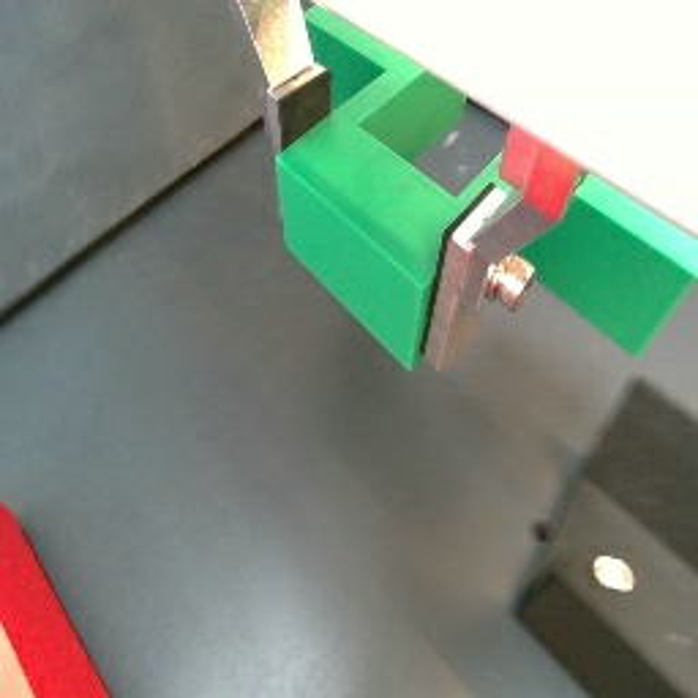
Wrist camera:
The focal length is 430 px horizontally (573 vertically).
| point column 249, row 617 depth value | 17.2 cm. |
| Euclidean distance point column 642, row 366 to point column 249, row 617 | 21.6 cm. |
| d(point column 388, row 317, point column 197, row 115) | 22.3 cm. |
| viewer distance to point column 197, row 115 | 29.4 cm. |
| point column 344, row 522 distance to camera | 18.9 cm. |
